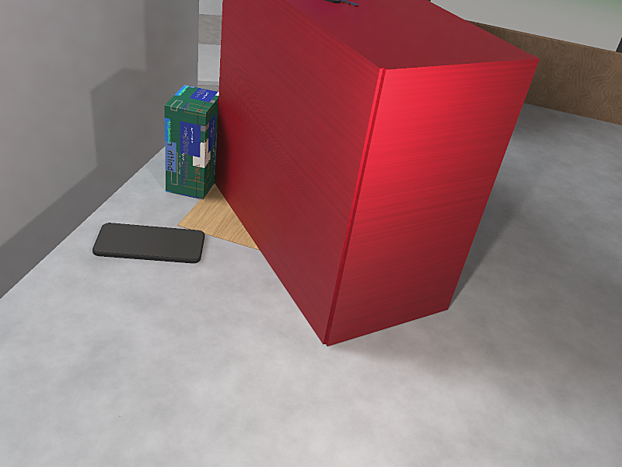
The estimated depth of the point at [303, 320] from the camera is 81.2 cm.
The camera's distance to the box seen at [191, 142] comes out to 94.8 cm.
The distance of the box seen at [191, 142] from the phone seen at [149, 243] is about 17.8 cm.
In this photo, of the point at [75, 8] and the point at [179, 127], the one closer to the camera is the point at [179, 127].
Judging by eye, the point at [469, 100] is 63.3 cm from the camera.
